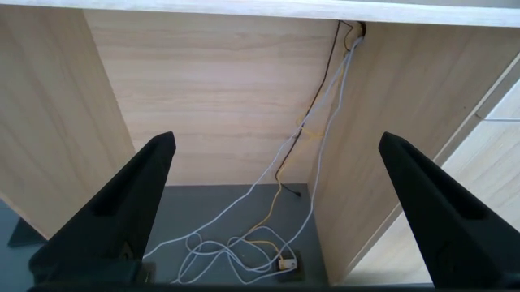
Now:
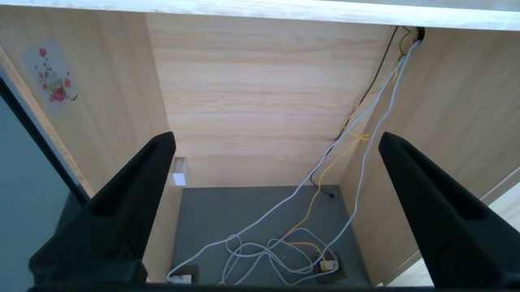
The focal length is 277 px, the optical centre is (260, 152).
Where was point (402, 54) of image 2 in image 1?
[347, 50]
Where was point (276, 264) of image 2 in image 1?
[234, 262]
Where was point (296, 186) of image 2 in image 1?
[262, 185]
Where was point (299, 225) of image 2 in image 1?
[261, 223]
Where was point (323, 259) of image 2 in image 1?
[281, 257]
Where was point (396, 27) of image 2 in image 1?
[338, 23]
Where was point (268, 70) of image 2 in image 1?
[215, 67]
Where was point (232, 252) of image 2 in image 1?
[191, 250]
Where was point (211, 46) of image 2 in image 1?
[154, 44]
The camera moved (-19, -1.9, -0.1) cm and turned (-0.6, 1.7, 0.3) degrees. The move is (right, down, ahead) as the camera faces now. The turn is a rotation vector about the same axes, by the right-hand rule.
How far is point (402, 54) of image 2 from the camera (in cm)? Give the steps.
Same point in image 1: (347, 50)
Lens distortion: small
Without the rotation = (347, 50) rotated by (0.6, -1.7, -0.3) degrees = (338, 47)
Shift in x = 338 − 402 = -64 px
Pixels from centre = 338 − 260 = 78 px
Depth = (focal length × move right − pixels from centre × move ahead) ÷ shift = (277 × (-19) − 78 × (-0.1)) ÷ (-64) = (-5263 − (-7.8)) ÷ (-64) = -5255.2 ÷ (-64) = 82.1 cm
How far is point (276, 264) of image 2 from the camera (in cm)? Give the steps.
Same point in image 1: (234, 262)
Lens distortion: small
Without the rotation = (234, 262) rotated by (0.6, -1.7, -0.3) degrees = (226, 259)
Shift in x = 226 − 276 = -50 px
Pixels from centre = 226 − 260 = -34 px
Depth = (focal length × move right − pixels from centre × move ahead) ÷ shift = (277 × (-19) − (-34) × (-0.1)) ÷ (-50) = (-5263 − 3.4) ÷ (-50) = -5266.4 ÷ (-50) = 105.3 cm
